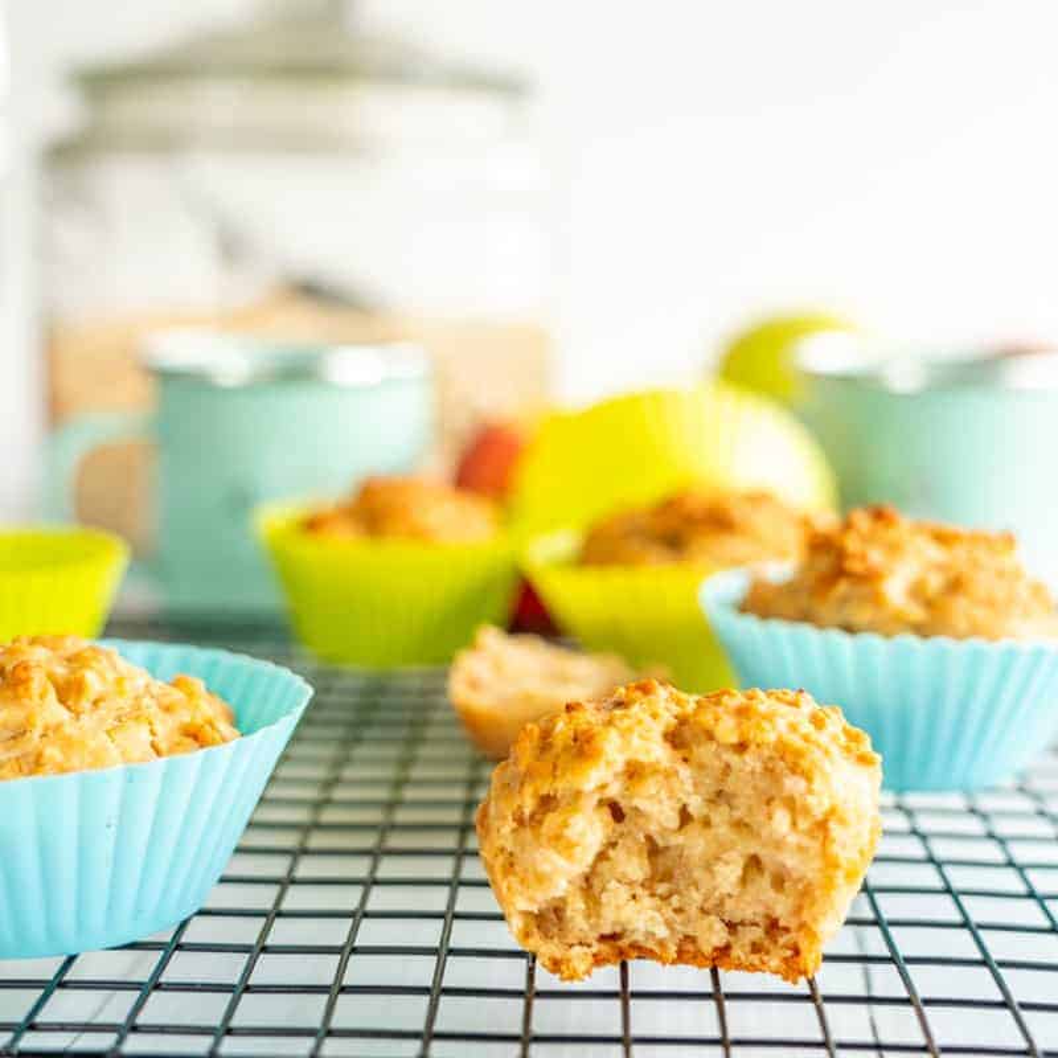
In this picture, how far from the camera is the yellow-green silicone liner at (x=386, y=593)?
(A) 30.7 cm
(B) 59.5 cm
B

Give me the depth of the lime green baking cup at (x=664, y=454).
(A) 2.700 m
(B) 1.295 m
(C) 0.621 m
C

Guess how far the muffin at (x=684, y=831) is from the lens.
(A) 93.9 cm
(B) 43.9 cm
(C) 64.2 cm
B

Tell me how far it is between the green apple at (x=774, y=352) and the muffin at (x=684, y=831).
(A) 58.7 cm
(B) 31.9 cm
B

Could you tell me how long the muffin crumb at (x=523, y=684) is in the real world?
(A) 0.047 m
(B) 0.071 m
A

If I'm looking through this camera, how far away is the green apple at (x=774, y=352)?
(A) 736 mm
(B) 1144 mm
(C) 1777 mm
A

